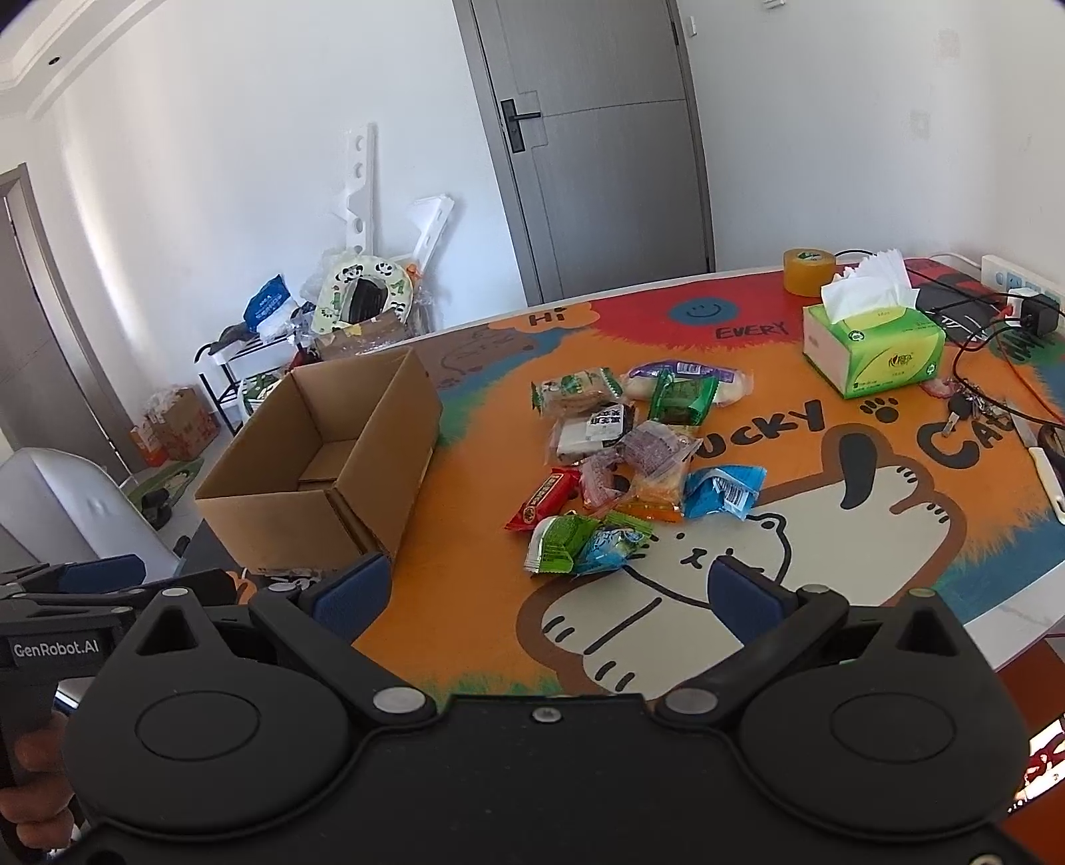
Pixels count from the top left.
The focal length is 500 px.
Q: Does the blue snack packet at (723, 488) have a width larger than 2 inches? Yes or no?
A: No.
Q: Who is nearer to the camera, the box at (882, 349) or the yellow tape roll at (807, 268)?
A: box
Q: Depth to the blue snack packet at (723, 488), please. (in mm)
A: 331
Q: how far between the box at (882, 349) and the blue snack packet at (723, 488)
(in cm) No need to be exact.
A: 23
